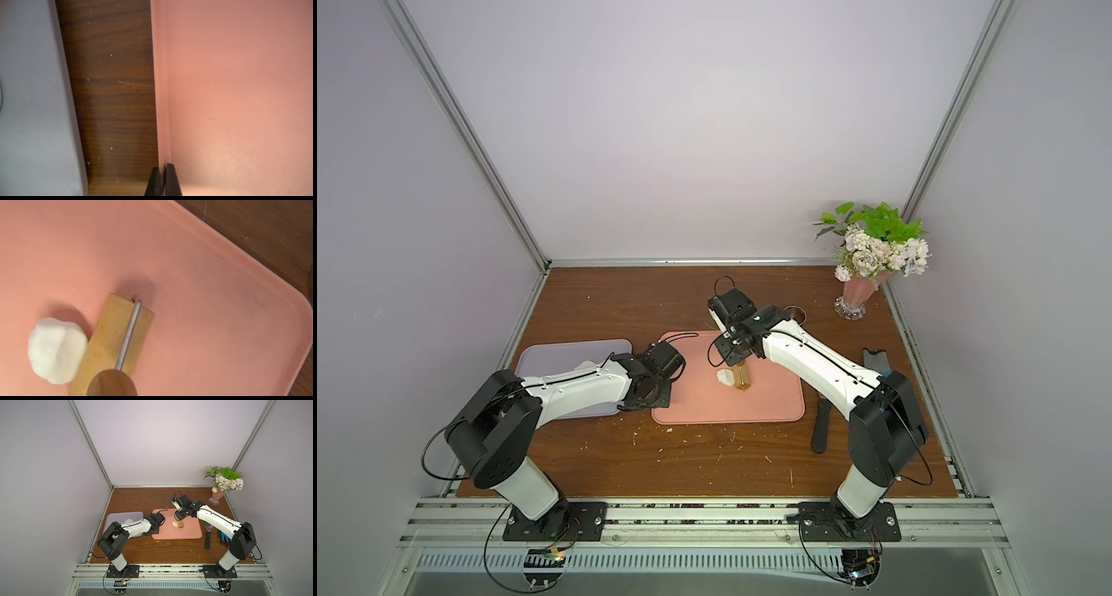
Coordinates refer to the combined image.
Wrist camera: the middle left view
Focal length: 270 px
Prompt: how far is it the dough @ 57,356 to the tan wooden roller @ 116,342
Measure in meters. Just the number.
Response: 0.05

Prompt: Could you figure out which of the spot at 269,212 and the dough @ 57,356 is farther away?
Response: spot at 269,212

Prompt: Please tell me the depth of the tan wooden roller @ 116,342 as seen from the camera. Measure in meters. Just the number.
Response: 0.20

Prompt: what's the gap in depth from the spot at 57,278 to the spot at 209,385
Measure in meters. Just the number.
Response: 0.05

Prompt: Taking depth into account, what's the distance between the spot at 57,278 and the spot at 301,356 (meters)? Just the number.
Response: 0.24

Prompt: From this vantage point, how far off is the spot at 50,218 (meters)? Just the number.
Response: 0.21

